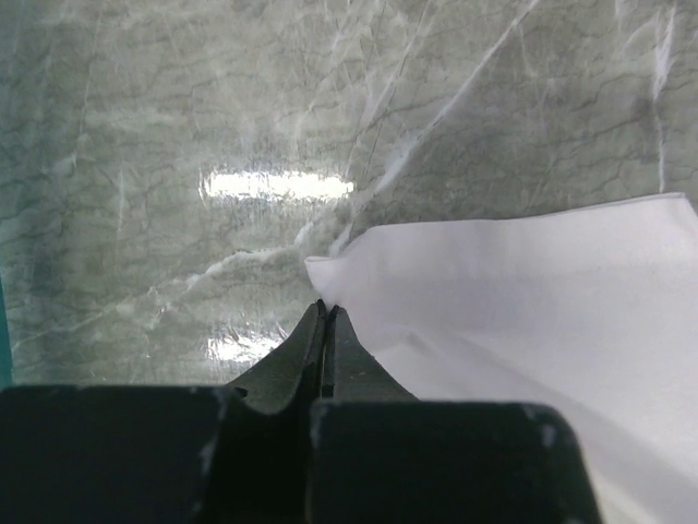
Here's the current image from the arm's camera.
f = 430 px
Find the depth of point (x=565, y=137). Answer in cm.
16.7 cm
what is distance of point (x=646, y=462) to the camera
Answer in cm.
18.5 cm
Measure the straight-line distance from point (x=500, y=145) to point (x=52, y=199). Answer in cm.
19.1 cm
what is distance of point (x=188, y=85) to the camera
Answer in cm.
17.2 cm
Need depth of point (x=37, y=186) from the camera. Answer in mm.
184 mm
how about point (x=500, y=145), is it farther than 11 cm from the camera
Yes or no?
yes
